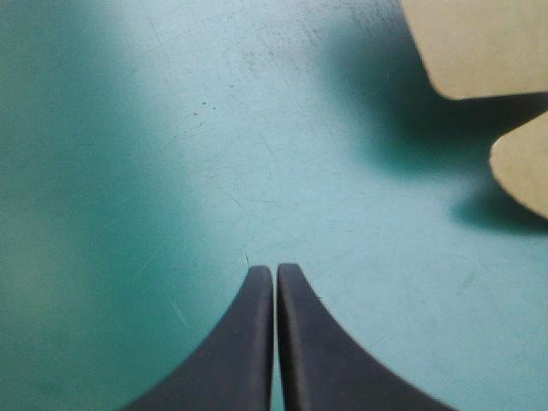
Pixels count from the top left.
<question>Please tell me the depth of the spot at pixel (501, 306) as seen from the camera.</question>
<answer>Maybe 0.265 metres.</answer>
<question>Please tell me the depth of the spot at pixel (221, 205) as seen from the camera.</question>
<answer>Maybe 0.311 metres.</answer>
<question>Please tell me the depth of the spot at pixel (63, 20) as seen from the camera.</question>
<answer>Maybe 0.427 metres.</answer>
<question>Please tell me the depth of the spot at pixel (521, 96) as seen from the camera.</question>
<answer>Maybe 0.354 metres.</answer>
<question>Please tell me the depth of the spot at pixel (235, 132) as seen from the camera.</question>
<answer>Maybe 0.345 metres.</answer>
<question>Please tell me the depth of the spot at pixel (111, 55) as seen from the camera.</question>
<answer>Maybe 0.398 metres.</answer>
